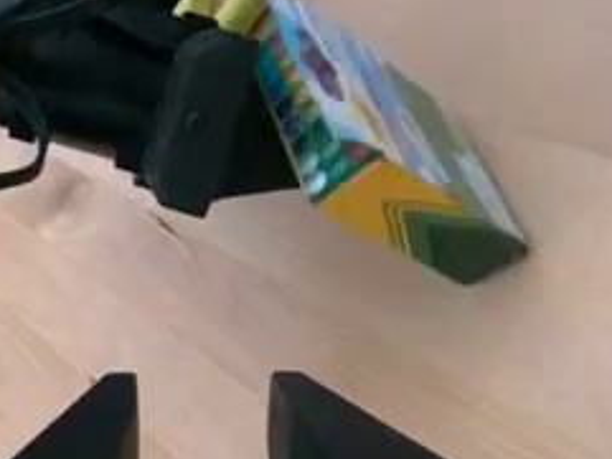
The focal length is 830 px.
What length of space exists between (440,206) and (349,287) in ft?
0.290

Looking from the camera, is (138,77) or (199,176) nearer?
(199,176)

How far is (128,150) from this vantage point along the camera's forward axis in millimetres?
306

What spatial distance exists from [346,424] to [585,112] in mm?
263

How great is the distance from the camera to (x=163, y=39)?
293 millimetres

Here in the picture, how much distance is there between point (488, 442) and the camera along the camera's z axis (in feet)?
0.985

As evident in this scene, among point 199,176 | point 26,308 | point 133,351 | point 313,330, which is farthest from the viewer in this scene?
point 26,308

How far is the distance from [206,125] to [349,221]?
0.170 ft

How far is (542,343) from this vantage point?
0.304 metres

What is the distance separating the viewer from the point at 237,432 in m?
0.354

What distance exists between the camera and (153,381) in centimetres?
38.8

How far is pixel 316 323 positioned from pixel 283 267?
0.107 feet

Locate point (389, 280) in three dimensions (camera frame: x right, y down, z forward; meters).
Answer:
(0.031, 0.021, 0.343)

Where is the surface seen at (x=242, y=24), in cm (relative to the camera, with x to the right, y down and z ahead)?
(-3.4, -10.4, 42.6)

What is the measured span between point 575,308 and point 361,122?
10.5cm

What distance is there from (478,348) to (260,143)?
0.108 meters

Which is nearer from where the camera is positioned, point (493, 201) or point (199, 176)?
point (199, 176)

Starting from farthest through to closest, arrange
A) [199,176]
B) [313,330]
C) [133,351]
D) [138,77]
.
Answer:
[133,351] > [313,330] > [138,77] > [199,176]

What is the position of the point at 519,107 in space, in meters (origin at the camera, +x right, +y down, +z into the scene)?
(0.079, -0.046, 0.342)

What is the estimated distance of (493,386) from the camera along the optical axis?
0.307 m

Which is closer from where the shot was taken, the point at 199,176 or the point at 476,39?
the point at 199,176

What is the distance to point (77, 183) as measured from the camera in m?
0.471

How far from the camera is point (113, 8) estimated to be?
0.291 meters
